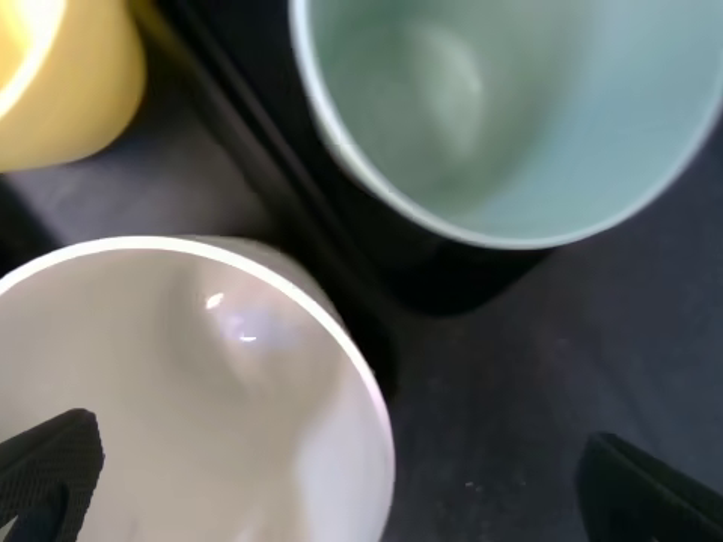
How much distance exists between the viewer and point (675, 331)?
0.220 metres

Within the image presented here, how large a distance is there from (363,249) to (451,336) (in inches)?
2.07

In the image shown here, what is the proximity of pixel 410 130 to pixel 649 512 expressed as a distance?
0.151 metres

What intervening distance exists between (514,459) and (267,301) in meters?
0.130

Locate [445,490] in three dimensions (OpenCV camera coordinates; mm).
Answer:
(37, 97, 217)

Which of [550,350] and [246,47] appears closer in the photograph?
[246,47]

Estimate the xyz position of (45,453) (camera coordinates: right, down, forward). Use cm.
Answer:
(-5.2, 3.0, 7.8)

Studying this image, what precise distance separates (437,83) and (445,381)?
4.77 inches

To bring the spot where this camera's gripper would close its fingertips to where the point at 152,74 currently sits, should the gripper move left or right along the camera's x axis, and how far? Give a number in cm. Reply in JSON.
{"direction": "left", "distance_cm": 7.2}

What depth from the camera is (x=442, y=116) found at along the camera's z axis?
195mm

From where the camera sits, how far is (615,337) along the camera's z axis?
0.216 meters

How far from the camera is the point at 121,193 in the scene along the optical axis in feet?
0.587

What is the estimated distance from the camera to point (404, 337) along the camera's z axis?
205 mm

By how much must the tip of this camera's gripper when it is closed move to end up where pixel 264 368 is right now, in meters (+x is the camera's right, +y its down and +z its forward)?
(-0.034, 0.007, 0.093)

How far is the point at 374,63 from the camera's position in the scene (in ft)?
0.615

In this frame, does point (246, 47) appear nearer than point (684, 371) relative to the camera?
Yes

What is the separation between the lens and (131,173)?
0.586ft

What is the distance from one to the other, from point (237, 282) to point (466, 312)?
0.094 m

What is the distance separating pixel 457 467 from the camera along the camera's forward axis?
0.708 ft

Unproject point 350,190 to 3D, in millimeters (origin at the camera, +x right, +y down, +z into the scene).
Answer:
(-5, -31, 193)

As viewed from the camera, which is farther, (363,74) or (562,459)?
(562,459)

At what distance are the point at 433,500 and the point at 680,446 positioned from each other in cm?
11.7

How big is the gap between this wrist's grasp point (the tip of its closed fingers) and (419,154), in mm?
126

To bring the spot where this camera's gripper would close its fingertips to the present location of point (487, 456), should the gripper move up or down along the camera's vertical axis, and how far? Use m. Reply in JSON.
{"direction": "down", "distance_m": 0.052}

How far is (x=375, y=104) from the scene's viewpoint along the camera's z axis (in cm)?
19.0
